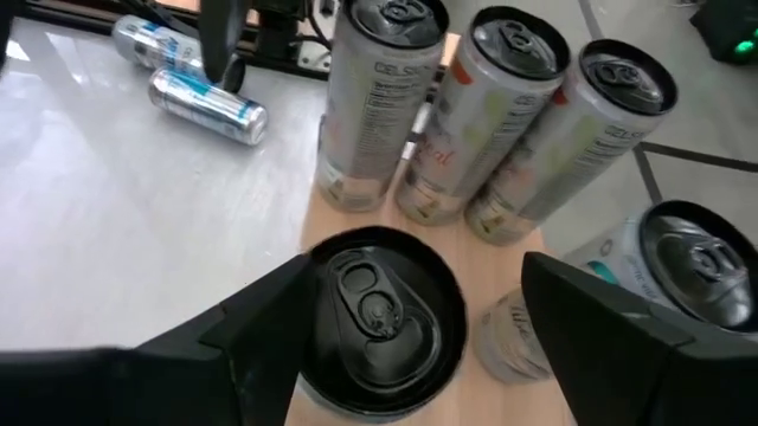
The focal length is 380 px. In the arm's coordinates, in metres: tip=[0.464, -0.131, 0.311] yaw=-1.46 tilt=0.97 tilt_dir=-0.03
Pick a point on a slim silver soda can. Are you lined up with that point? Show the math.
Slim silver soda can: at (503, 77)
Where the gripper would land if lowered vertically: (401, 292)
Error right in the image ≈ 0.054 m
Error up in the image ≈ 0.111 m
Image right, in the arm's axes = (cos(yaw), sin(yaw)) = (cos(-1.46), sin(-1.46)) = (0.111, -0.994)
Image up, in the arm's axes = (-sin(yaw), cos(yaw)) = (0.994, 0.111)
Move = error right · image right + error up · image up = 0.054 · (0.111, -0.994) + 0.111 · (0.994, 0.111) = (0.116, -0.041) m
Target = tip + move = (0.464, -0.131) + (0.116, -0.041) = (0.580, -0.172) m
Length of the move = √(0.116² + (-0.041)²) = 0.123 m
Lined up (within 0.02 m)? 0.123 ≥ 0.02, so no
